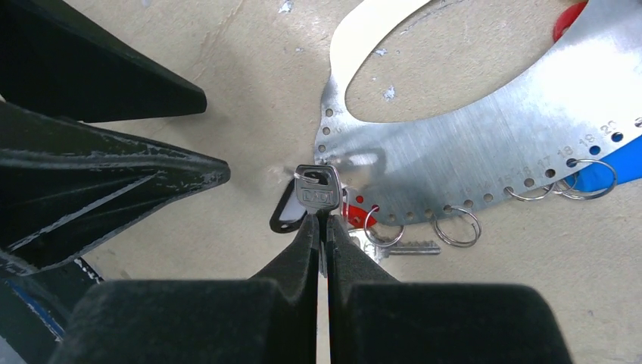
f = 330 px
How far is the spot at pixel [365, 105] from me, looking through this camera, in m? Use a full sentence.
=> From the lens, the spot at pixel [365, 105] is about 0.171 m away.
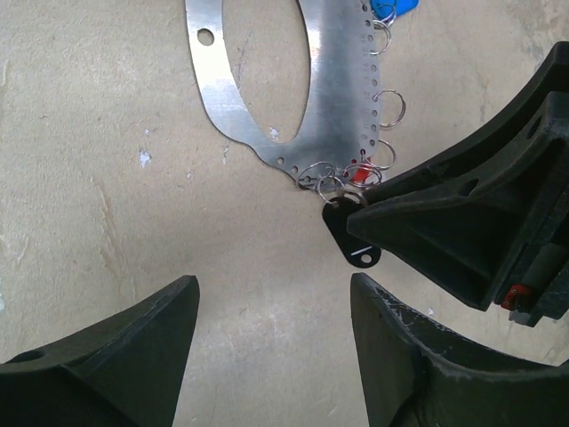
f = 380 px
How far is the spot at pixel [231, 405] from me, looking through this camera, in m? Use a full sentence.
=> From the lens, the spot at pixel [231, 405] is about 0.197 m away.
